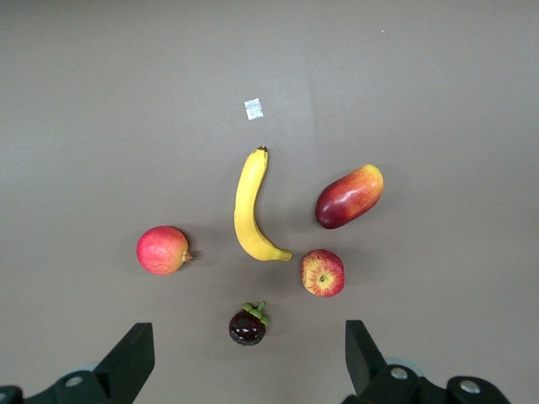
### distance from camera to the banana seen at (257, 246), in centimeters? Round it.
The camera is 52 cm from the banana seen at (257, 246).

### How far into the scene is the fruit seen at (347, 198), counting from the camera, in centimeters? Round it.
The fruit seen at (347, 198) sits about 48 cm away.

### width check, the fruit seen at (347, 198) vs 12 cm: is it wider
No

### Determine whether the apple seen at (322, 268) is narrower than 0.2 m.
Yes

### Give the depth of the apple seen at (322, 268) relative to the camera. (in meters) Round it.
Around 0.49 m.

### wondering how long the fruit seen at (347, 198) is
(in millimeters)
That's around 112 mm.

